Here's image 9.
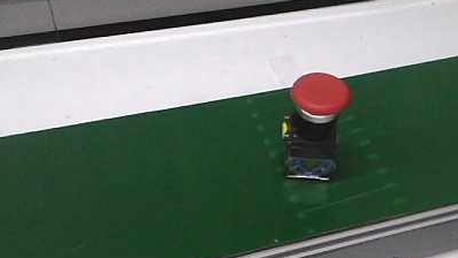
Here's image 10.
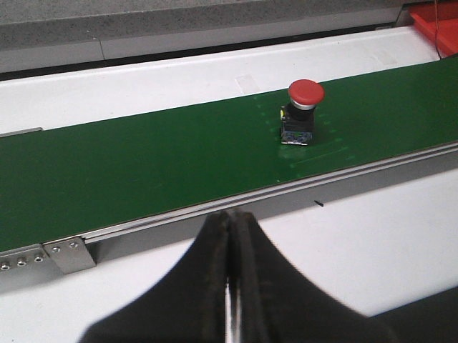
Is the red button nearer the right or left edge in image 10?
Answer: right
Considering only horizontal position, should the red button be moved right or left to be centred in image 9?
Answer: left
